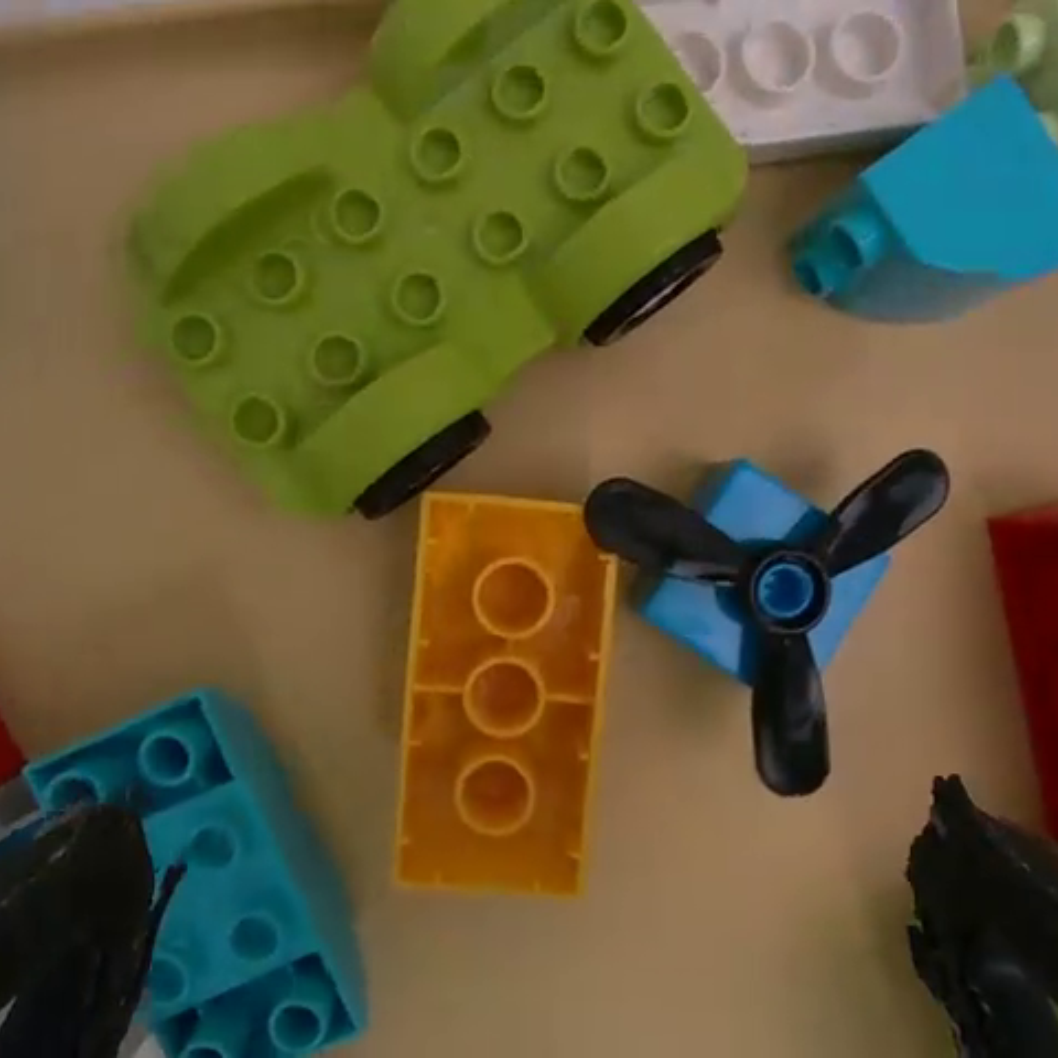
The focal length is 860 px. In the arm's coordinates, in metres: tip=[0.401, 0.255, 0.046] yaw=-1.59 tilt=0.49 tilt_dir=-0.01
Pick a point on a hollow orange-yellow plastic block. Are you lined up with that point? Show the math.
Hollow orange-yellow plastic block: at (512, 607)
Going straight down, the gripper lands at: (529, 754)
Offset right in the picture ≈ -0.002 m
Offset up in the picture ≈ 0.024 m
Picture right, in the arm's axes = (cos(yaw), sin(yaw)) = (cos(-1.59), sin(-1.59)) = (-0.019, -1.000)
Picture up, in the arm's axes = (-sin(yaw), cos(yaw)) = (1.000, -0.019)
Move = offset right × picture right + offset up × picture up = -0.002 × (-0.019, -1.000) + 0.024 × (1.000, -0.019) = (0.024, 0.002) m
Goal = tip + move = (0.401, 0.255) + (0.024, 0.002) = (0.425, 0.257) m
Distance to move = √(0.024² + 0.002²) = 0.024 m
Lined up (within 0.02 m)? 0.024 ≥ 0.02, so no
